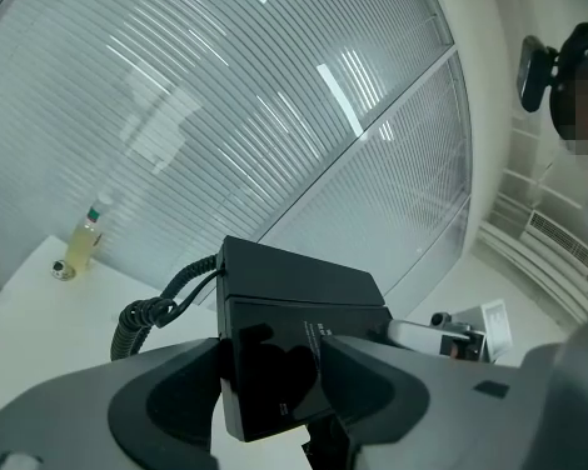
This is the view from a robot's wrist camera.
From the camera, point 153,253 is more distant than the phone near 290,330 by 0.360 meters.
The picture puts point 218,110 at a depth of 0.390 meters.
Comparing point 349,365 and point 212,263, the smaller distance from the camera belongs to point 349,365.
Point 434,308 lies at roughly 1.857 meters from the camera.
